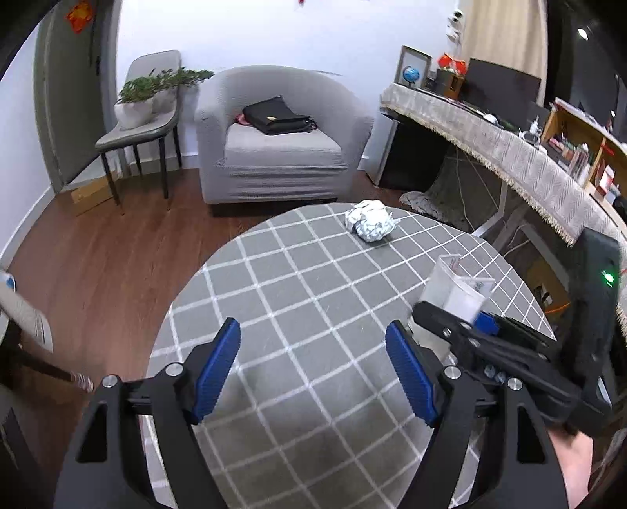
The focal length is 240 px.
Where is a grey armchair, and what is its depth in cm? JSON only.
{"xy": [274, 156], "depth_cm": 86.9}
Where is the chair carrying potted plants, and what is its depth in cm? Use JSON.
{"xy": [153, 93], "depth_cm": 74.9}
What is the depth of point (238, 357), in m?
0.161
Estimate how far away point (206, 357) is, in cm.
8.3
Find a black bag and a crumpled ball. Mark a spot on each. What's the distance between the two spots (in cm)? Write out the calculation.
Black bag: at (276, 116), depth ≈ 98.5 cm
Crumpled ball: at (370, 221), depth ≈ 26.1 cm
Offset across the image ≈ 67.4 cm
Depth offset = 98.5 − 26.1 = 72.4 cm
Straight-line distance = √(offset across the image² + depth offset²) = √(67.4² + 72.4²) = 98.9 cm
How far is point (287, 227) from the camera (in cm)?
26.9
